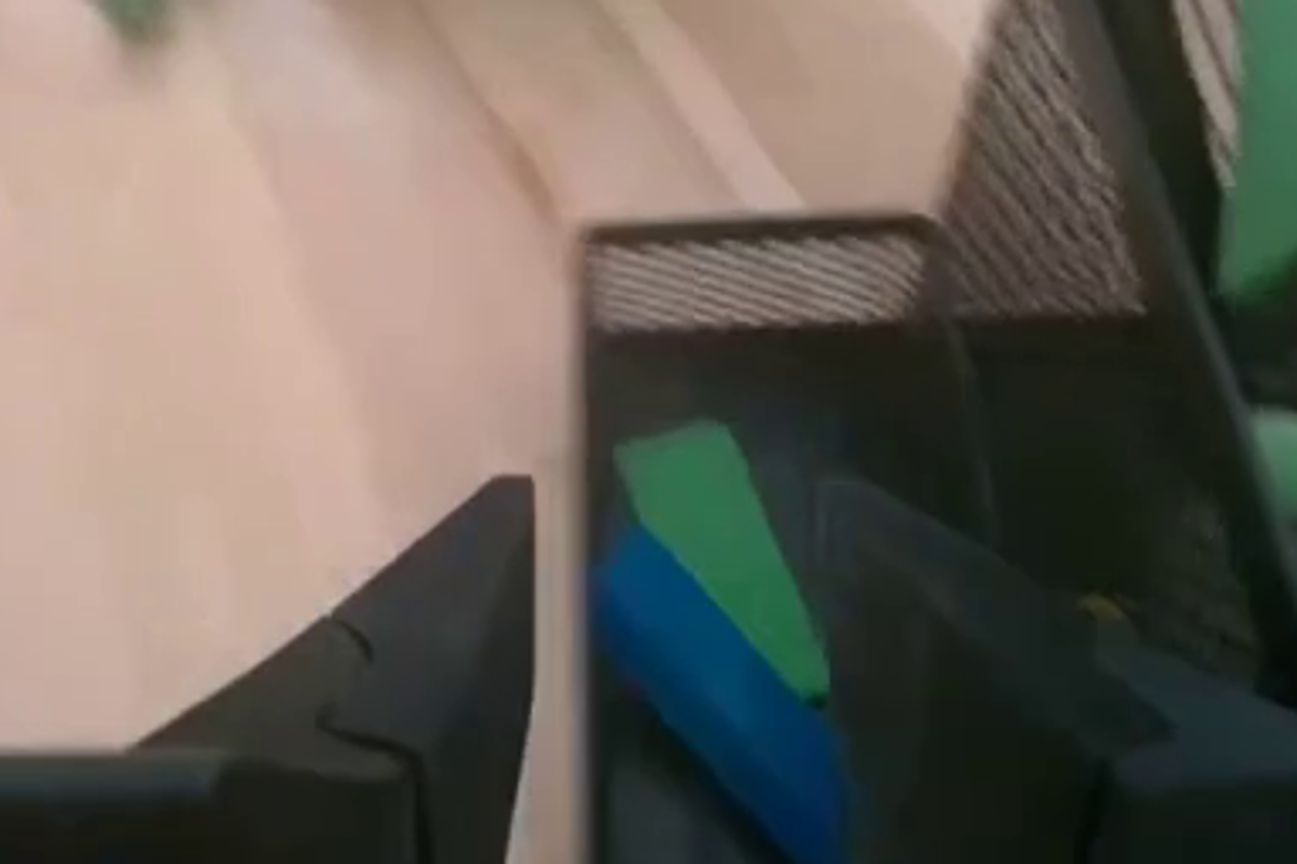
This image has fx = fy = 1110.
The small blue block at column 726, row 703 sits 14.4 cm from the camera.
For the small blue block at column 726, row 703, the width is 1.5 cm.
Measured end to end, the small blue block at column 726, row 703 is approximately 4.7 cm.
